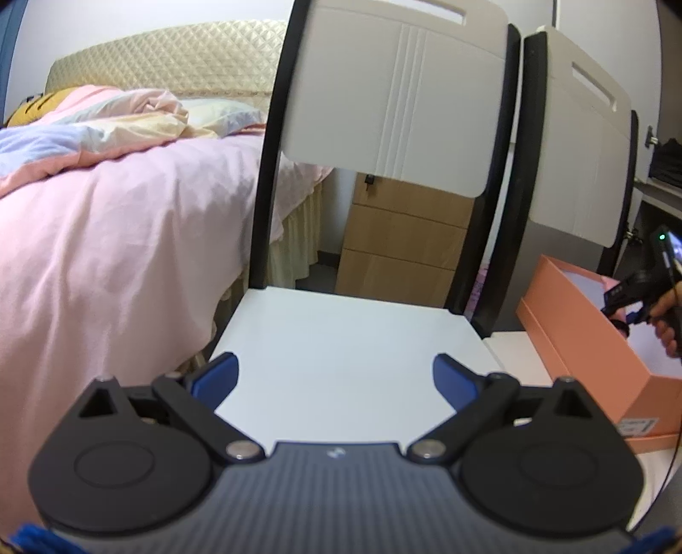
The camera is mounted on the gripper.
the white chair seat at pixel <341, 340> z distance from camera: 38 cm
dist pixel <400, 273> to the white chair seat at pixel <341, 340>: 67 cm
pixel <419, 323> camera depth: 44 cm
further back: pixel <338, 290> or pixel <182, 534>: pixel <338, 290>
farther from camera (pixel <536, 396> vs pixel <378, 66>): pixel <378, 66>
pixel <338, 290>–pixel <536, 396> distance: 96 cm
camera depth of pixel <294, 362>: 33 cm
